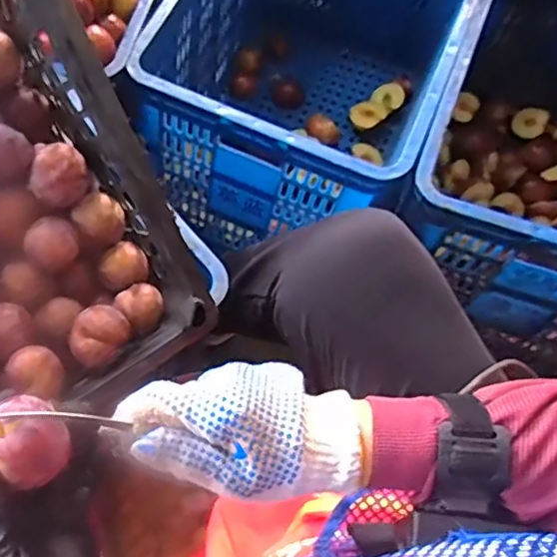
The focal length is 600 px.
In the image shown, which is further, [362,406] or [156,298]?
[156,298]

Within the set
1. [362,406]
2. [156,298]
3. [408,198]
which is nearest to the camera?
[362,406]

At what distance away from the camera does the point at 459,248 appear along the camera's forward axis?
81.6 cm

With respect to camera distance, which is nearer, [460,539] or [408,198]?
[460,539]

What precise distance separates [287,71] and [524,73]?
15.86 inches

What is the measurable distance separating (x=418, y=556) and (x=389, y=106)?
39.24 inches

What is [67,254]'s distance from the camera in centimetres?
54.7

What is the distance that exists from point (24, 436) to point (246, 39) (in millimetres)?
961

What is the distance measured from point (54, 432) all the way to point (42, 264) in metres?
0.260

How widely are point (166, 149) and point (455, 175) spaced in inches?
20.62

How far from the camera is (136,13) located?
2.654 ft

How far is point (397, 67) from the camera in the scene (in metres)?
1.248

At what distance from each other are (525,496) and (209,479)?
17.4 centimetres

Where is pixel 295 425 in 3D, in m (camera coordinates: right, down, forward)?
(0.009, 0.082, 0.332)

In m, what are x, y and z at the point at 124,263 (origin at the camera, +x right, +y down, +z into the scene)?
(-0.156, -0.015, 0.594)

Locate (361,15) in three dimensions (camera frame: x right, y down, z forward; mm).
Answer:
(131, -453, 1196)

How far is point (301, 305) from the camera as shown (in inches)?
21.61

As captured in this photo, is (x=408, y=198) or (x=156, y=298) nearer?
(x=156, y=298)

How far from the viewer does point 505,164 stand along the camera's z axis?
1.169 m

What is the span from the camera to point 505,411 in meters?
0.355

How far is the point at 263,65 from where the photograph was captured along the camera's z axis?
1.159 meters

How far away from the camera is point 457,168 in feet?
3.703

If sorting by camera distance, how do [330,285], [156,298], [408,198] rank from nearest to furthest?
[330,285] → [156,298] → [408,198]
